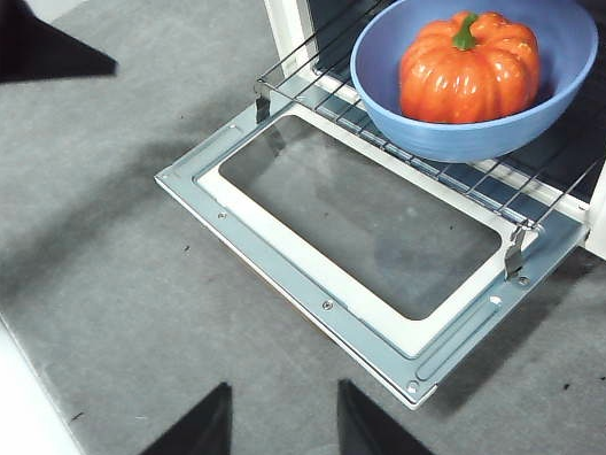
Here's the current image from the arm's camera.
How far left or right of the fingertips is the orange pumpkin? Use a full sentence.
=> The side offset from the fingertips to the orange pumpkin works out to 106 mm to the right.
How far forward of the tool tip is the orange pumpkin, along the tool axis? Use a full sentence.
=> In the gripper's forward direction, the gap from the tips to the orange pumpkin measures 212 mm.
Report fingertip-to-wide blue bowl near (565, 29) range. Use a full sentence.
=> From the fingertips, the distance to the wide blue bowl comes to 294 mm.
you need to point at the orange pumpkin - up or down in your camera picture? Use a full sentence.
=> For pointing at the orange pumpkin, the required shift in the wrist image is up.
